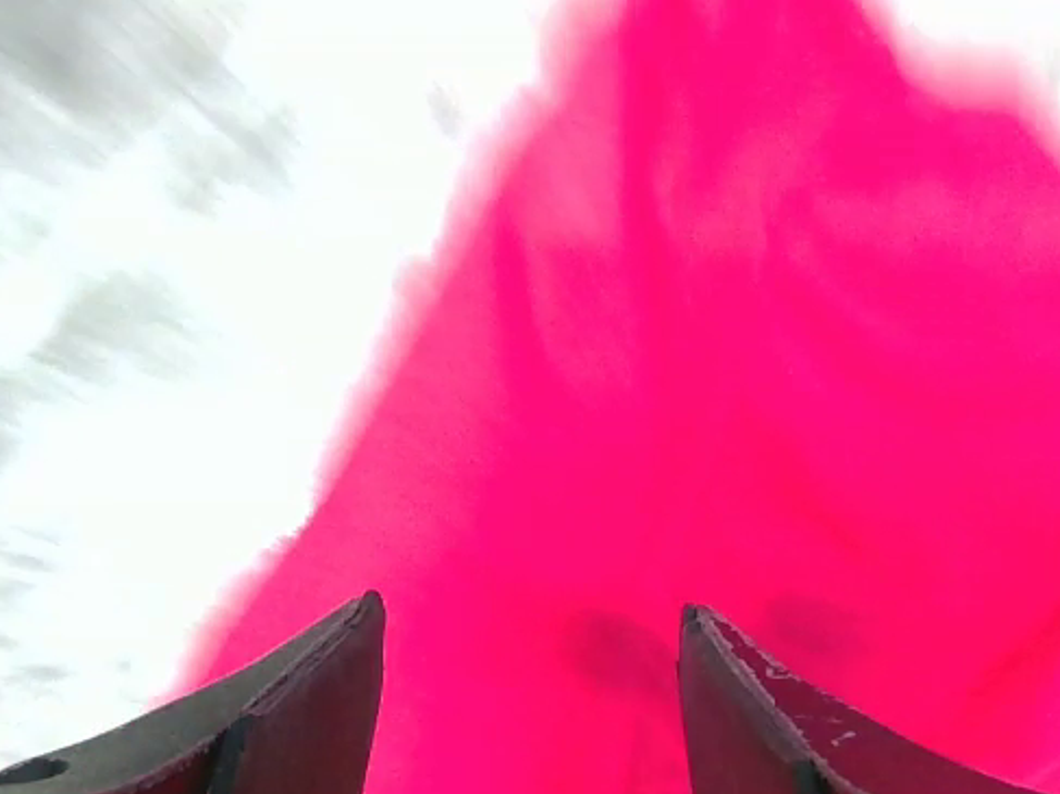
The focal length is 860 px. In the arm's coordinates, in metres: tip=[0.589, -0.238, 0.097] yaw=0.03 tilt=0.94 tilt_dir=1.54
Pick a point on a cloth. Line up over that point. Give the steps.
Cloth: pixel (780, 344)
Going straight down, the gripper lands at: (520, 602)
Error right in the picture ≈ 0.066 m
Error up in the picture ≈ 0.067 m
Picture right, in the arm's axes = (cos(yaw), sin(yaw)) = (cos(0.03), sin(0.03)) = (1.000, 0.030)
Picture up, in the arm's axes = (-sin(yaw), cos(yaw)) = (-0.030, 1.000)
Move = error right × picture right + error up × picture up = 0.066 × (1.000, 0.030) + 0.067 × (-0.030, 1.000) = (0.064, 0.069) m
Target = tip + move = (0.589, -0.238) + (0.064, 0.069) = (0.653, -0.169) m
Length of the move = √(0.064² + 0.069²) = 0.094 m
Lined up before moving (within 0.02 m)? 0.094 ≥ 0.02, so no
